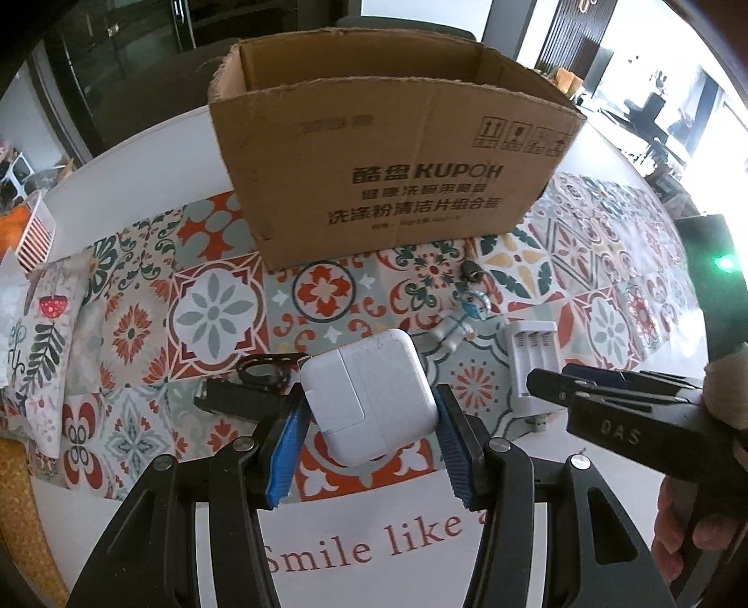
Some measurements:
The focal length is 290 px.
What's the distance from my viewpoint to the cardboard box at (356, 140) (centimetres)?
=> 12.7 centimetres
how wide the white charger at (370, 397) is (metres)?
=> 0.042 metres
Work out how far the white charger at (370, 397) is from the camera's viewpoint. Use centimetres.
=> 9.9 centimetres
